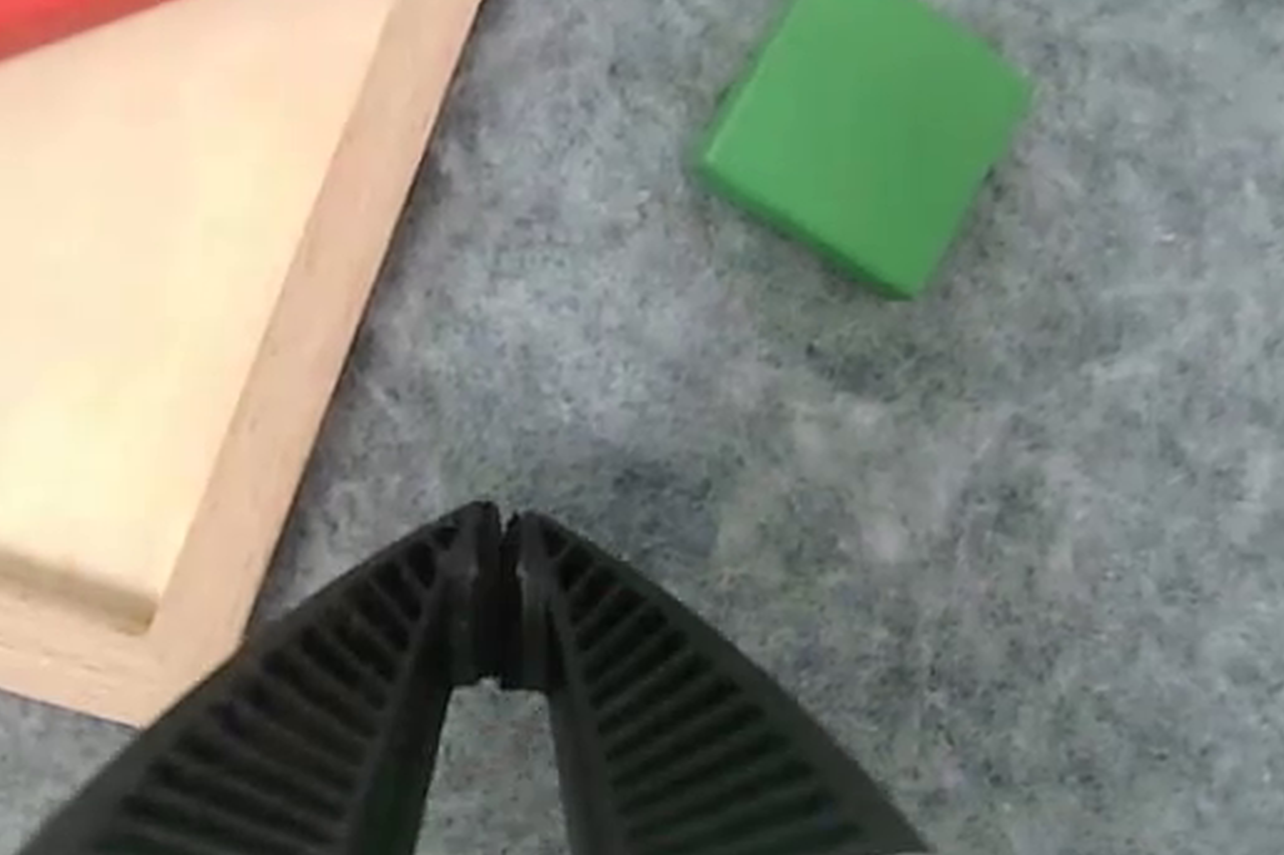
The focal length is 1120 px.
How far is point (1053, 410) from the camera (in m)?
0.166
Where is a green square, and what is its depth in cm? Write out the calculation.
Position in the image: (863, 120)
Opposite edges: (795, 239), (934, 8)
Apparent span = √((934 - 795)² + (239 - 8)²) = 270 px
Real span ≈ 3.8 cm
Distance = focal length × real span / apparent span = 1120 × 3.8 / 270 = 15.8 cm
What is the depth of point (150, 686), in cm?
12.9
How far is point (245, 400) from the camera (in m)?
0.136
